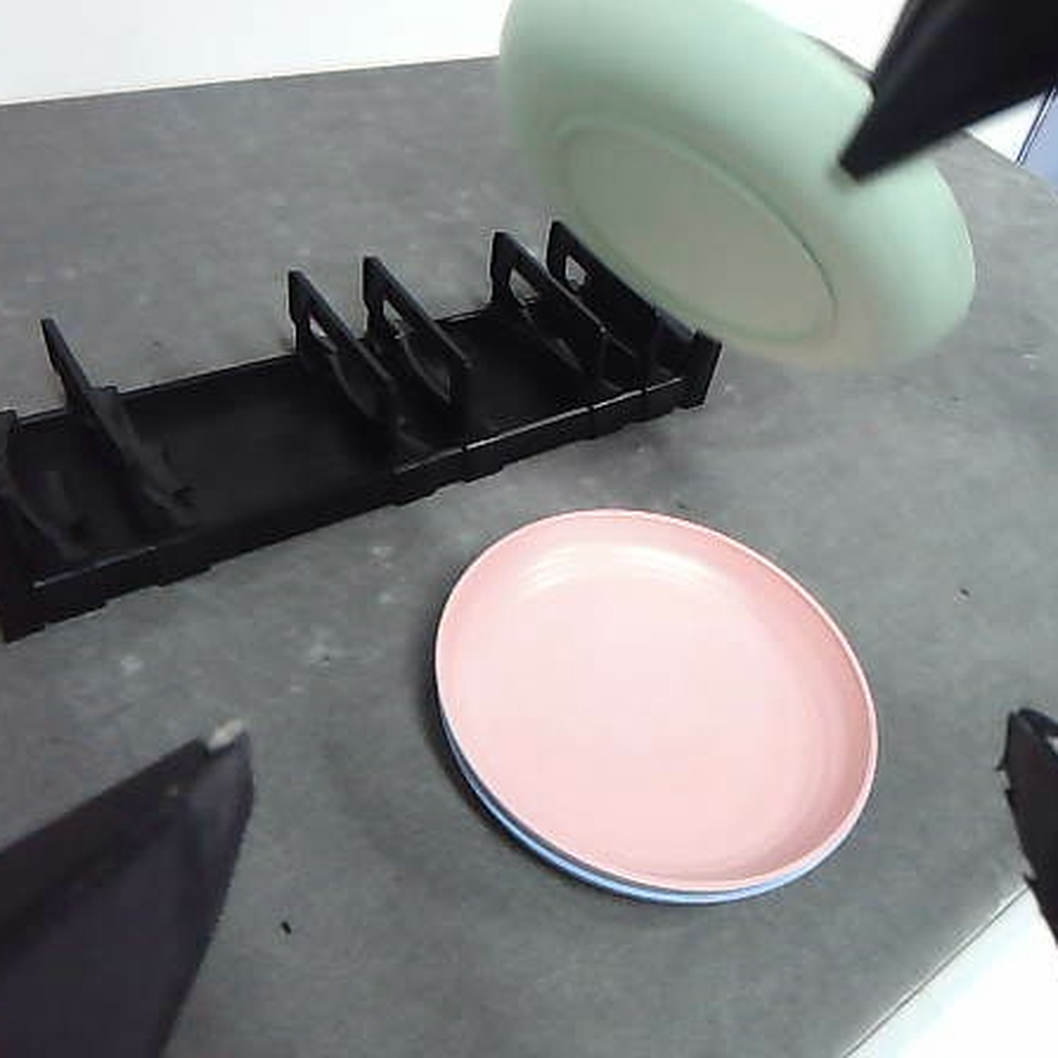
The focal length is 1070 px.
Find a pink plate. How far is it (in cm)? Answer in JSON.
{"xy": [656, 699], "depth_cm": 50.0}
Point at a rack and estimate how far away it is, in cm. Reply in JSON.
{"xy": [306, 429], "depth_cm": 57.9}
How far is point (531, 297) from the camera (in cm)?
67.9
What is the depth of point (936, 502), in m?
0.66
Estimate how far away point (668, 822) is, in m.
0.45
